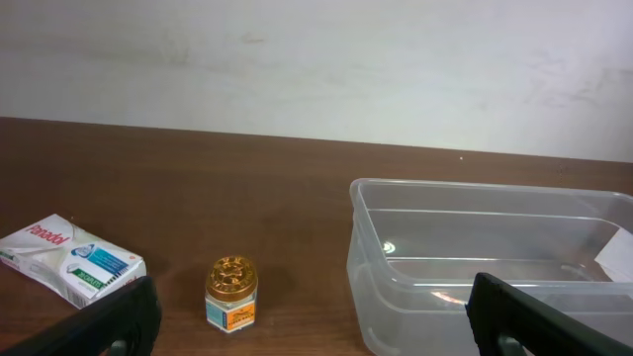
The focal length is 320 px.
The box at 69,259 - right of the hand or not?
no

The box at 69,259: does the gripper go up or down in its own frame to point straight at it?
down

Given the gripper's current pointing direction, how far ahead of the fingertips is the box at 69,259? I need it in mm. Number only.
135

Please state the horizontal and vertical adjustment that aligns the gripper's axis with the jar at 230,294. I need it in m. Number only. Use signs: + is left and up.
0.064, -0.110

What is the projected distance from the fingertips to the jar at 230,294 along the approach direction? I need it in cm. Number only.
10.5

